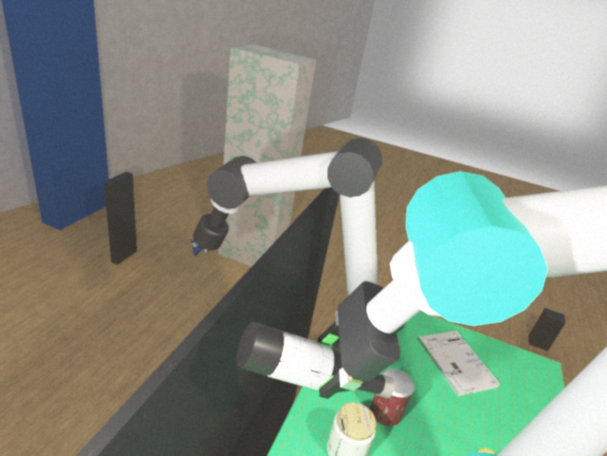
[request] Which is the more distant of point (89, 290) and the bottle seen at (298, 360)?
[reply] point (89, 290)
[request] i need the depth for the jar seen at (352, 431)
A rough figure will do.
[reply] 82 cm
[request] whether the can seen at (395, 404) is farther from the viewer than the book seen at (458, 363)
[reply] no
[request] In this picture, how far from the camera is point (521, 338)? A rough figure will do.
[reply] 261 cm
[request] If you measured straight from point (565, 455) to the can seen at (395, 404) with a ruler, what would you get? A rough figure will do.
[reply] 37 cm
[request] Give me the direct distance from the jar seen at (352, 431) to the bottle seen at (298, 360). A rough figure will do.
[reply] 36 cm
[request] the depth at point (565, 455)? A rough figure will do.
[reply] 59 cm
